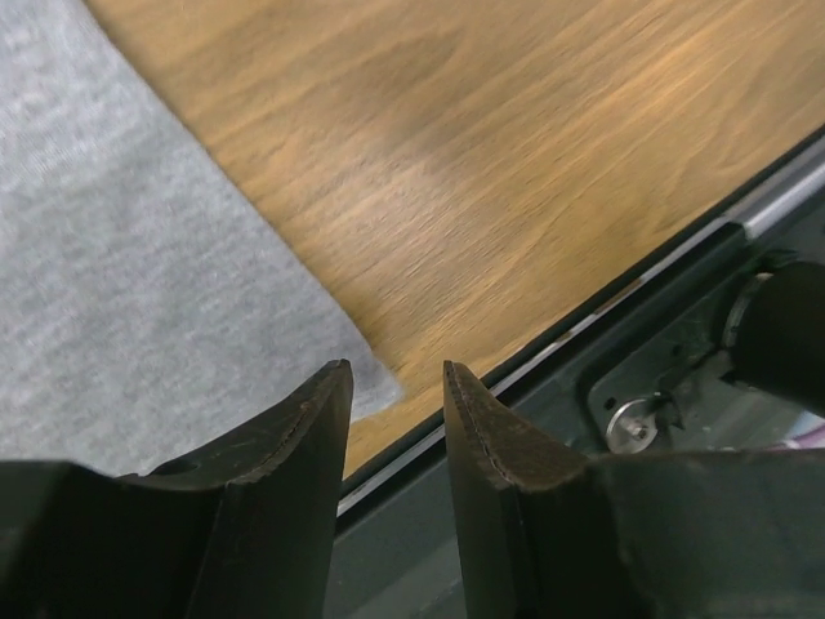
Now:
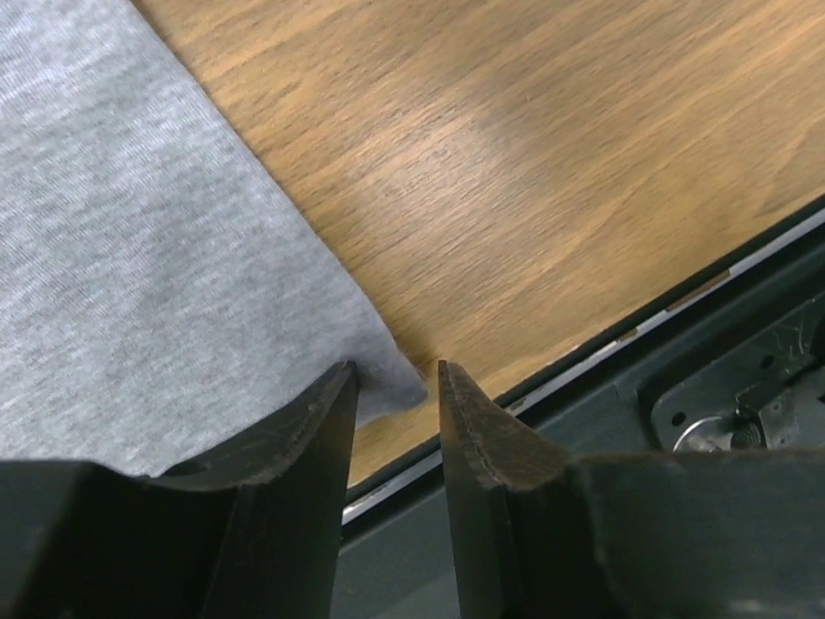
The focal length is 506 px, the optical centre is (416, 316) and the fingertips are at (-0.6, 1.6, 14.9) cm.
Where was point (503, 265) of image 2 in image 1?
[456, 282]
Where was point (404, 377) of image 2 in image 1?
[380, 381]
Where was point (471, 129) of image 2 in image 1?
[423, 174]
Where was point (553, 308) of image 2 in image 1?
[500, 316]
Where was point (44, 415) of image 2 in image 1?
[68, 435]
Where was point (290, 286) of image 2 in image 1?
[281, 307]
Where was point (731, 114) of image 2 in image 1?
[627, 152]
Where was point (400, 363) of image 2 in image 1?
[376, 368]
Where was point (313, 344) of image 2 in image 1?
[302, 357]
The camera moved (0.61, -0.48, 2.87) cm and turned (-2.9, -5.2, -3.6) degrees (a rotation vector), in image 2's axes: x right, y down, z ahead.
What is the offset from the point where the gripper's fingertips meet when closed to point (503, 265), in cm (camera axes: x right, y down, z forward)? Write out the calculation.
Same point in image 1: (456, 282)
Lens distortion: small
Without the rotation = (456, 282) rotated by (2.9, 5.2, 3.6) degrees = (506, 260)
Parallax in y = 260 - 265 = -5 px, too small to triangulate
Depth by eye ~ 15.2 cm
Right of the camera = (x - centre x) * depth / focal length = (503 - 416) * 15.2 / 506 = 2.6 cm
Down from the camera = (y - centre y) * depth / focal length = (265 - 316) * 15.2 / 506 = -1.5 cm
From the fingertips = (right, down, depth) - fingertips = (2.6, -1.5, 15.2) - (-0.6, 1.6, 14.9) = (3.2, -3.1, 0.3) cm
Would the fingertips close on that exact spot? no
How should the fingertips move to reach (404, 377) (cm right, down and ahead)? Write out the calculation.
Same point in image 1: (380, 381)
Lens distortion: small
Without the rotation = (380, 381) rotated by (2.9, 5.2, 3.6) degrees = (423, 354)
Parallax in y = 354 - 377 = -23 px
Pixels from centre = 354 - 316 = 38 px
Depth = (focal length * move down - pixels from centre * move ahead) / parallax = (506 * (-0.48) - 38 * 2.87) / (-23) = (-242.88 - 109.06) / (-23) = -351.94 / (-23) = 15.3 cm
Right of the camera = (x - centre x) * depth / focal length = (404 - 416) * 15.3 / 506 = -0.4 cm
Down from the camera = (y - centre y) * depth / focal length = (377 - 316) * 15.3 / 506 = 1.8 cm
From the fingertips = (right, down, depth) - fingertips = (-0.4, 1.8, 15.3) - (-0.6, 1.6, 14.9) = (0.2, 0.2, 0.4) cm
Would the fingertips close on that exact spot? yes
